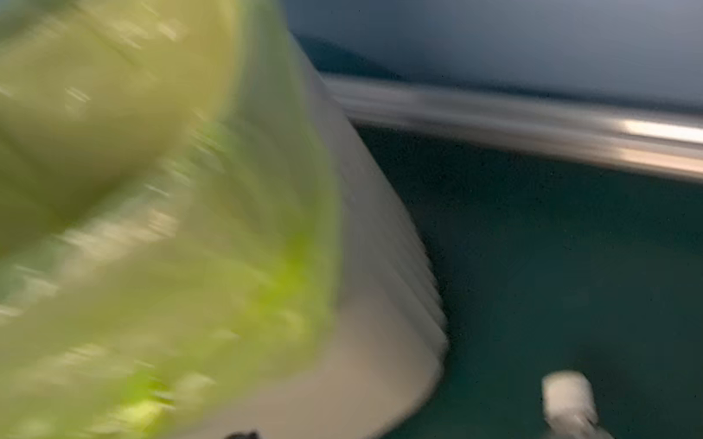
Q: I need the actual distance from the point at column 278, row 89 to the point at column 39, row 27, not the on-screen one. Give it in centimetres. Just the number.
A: 23.0
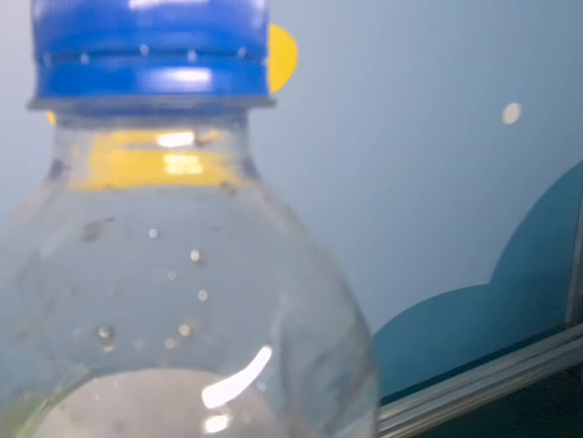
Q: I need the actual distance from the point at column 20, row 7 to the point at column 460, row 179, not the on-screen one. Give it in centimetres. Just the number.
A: 52.6
